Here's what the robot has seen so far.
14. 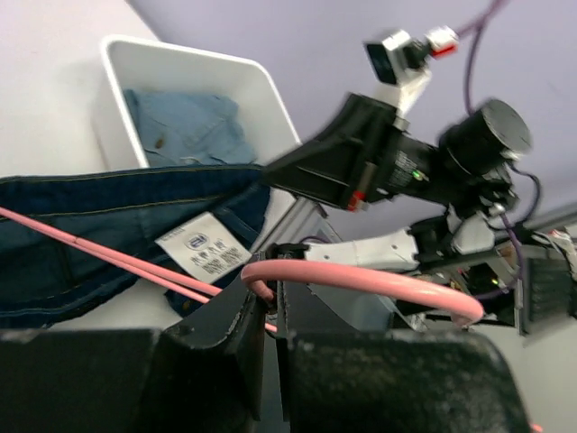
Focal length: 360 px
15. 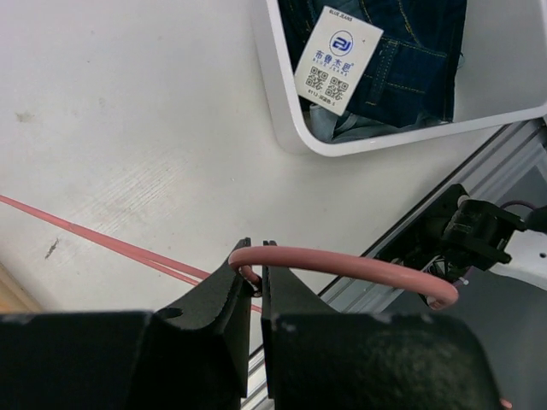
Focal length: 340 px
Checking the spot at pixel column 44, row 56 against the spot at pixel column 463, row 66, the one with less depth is the spot at pixel column 44, row 56.
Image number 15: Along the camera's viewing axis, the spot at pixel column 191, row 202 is 47.2 cm out.
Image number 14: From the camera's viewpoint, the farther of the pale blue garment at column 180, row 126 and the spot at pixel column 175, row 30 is the spot at pixel column 175, row 30.
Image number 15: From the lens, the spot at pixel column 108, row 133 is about 44.7 cm away.
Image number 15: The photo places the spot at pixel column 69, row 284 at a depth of 43.6 cm.
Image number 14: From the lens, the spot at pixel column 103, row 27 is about 73.4 cm away.
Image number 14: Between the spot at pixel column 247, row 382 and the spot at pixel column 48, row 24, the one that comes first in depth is the spot at pixel column 247, row 382.
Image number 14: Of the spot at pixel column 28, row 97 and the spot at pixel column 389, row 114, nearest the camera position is the spot at pixel column 389, row 114.
